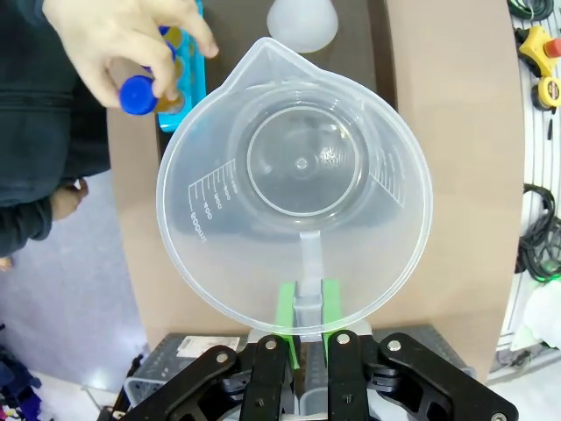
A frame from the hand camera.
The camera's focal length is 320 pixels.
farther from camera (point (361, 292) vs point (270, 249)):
point (270, 249)
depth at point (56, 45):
31 centimeters
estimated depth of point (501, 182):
38 centimeters
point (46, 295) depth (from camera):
151 centimeters
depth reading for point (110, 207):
136 centimeters
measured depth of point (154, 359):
38 centimeters
